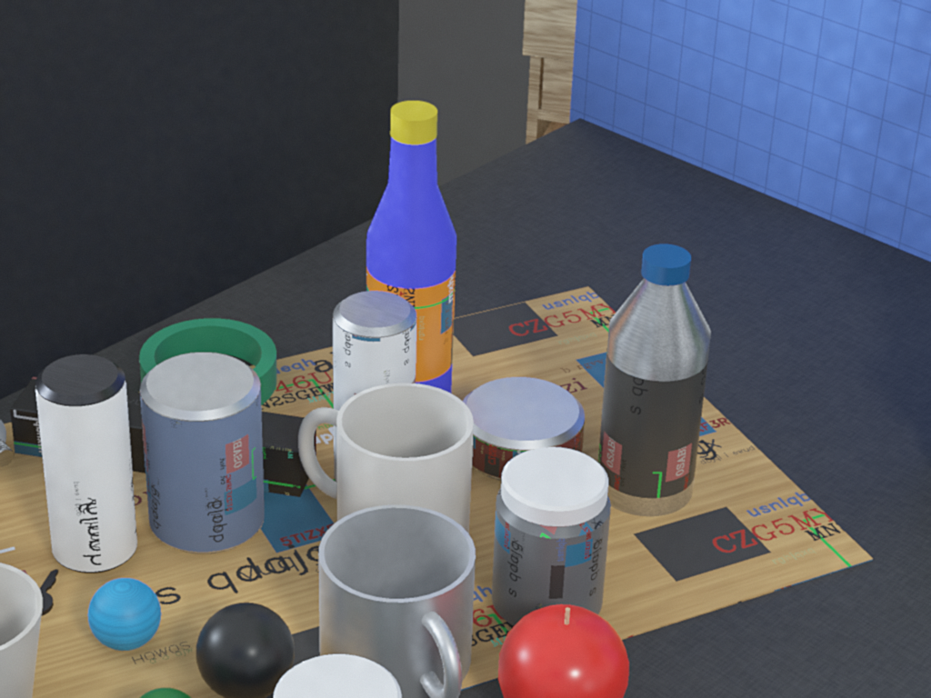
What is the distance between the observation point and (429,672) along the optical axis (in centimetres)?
115.0

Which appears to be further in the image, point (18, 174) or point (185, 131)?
point (185, 131)

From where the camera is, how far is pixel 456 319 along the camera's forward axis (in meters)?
1.521

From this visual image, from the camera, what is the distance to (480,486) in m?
1.342

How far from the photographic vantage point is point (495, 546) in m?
1.209

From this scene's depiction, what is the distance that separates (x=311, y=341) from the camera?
4.890ft

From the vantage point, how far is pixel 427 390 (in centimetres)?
126.8

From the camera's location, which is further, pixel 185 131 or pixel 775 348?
pixel 185 131

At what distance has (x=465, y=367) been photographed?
1465 millimetres

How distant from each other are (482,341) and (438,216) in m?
0.193

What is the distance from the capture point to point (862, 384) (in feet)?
4.802

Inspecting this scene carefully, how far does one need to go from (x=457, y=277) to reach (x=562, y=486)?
42.5 centimetres

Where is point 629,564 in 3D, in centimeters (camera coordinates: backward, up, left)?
(-127.7, -13.8, -10.5)

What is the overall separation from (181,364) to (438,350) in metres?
0.196

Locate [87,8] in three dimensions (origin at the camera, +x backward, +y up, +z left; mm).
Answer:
(-1662, 282, 313)

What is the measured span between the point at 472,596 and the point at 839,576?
261mm

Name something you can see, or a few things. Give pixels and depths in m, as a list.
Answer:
- jar (550,533): 1.170 m
- can (203,452): 1.225 m
